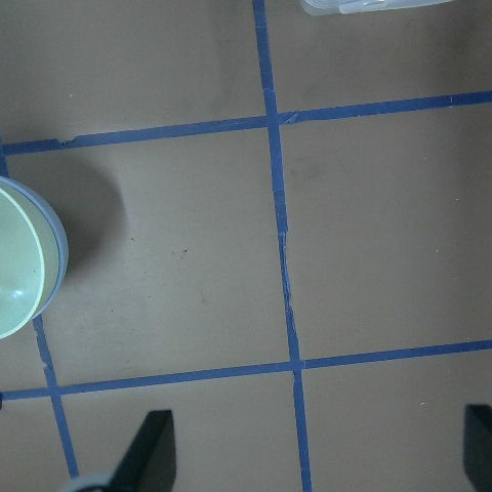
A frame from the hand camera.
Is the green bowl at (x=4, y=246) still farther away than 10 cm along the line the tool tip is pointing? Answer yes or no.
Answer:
Yes
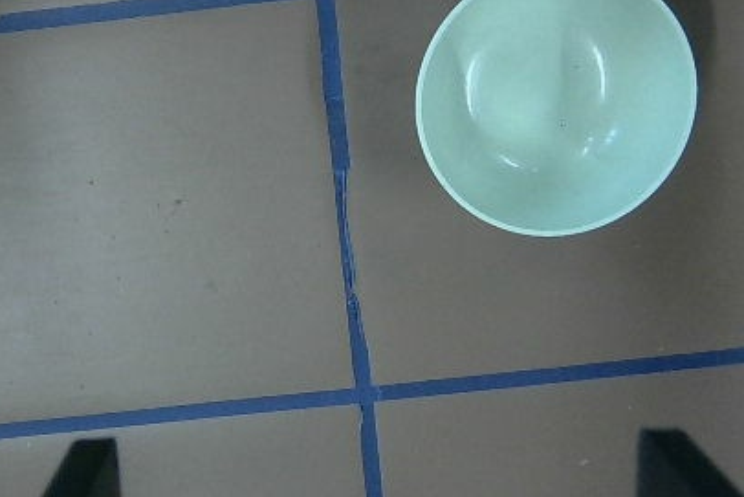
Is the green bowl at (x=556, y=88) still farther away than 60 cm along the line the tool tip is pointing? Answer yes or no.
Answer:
No
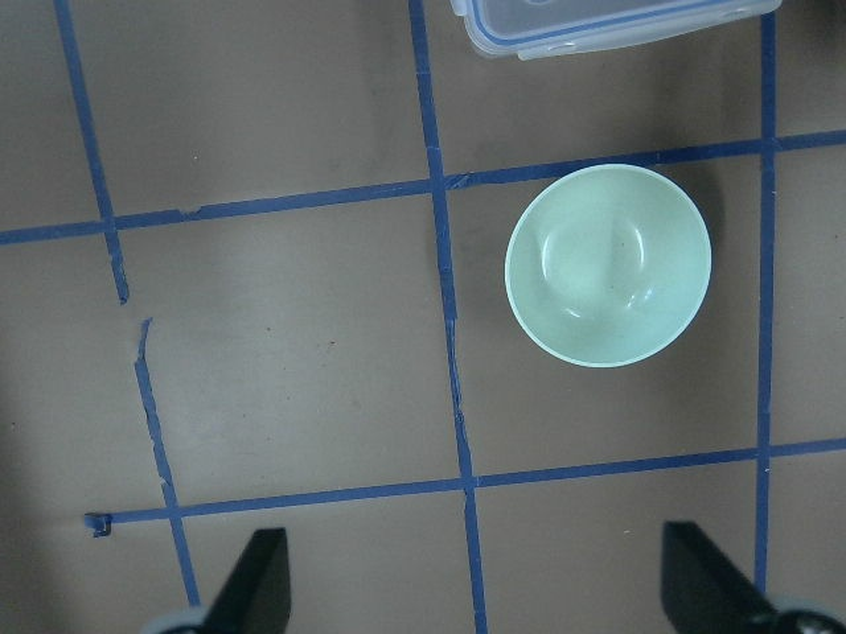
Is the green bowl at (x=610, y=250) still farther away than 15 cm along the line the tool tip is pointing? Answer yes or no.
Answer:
Yes
